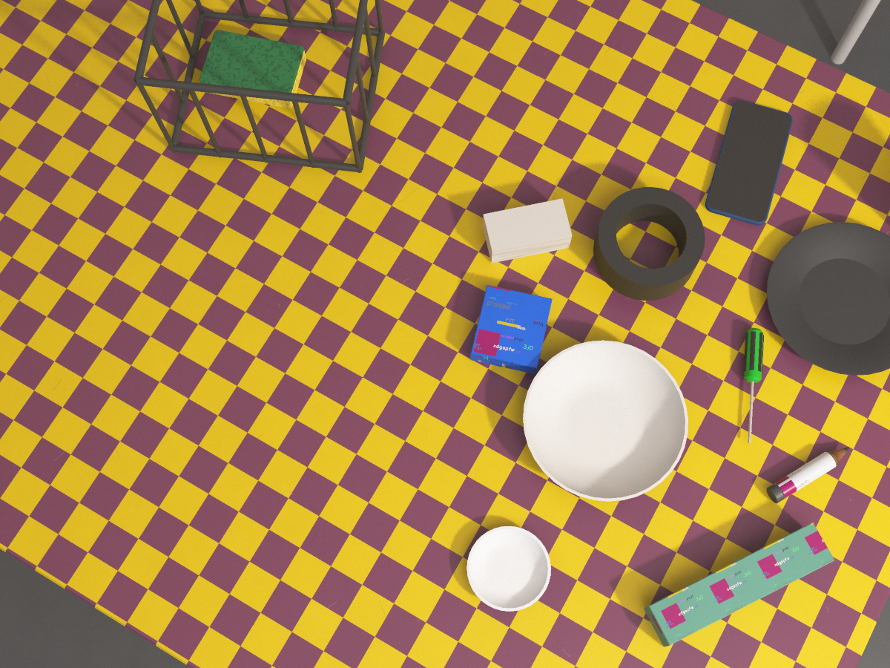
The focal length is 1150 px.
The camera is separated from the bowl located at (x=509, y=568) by 1.2m.
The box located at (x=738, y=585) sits 1.2m from the camera.
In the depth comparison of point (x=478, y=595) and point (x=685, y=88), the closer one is point (x=478, y=595).
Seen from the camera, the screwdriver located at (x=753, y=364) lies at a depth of 1.2m.
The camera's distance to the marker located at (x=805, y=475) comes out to 1.2m.
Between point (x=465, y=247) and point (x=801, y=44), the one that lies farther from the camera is point (x=801, y=44).
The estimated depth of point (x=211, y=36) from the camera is 1.4m.
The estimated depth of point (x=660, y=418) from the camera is 1.2m.
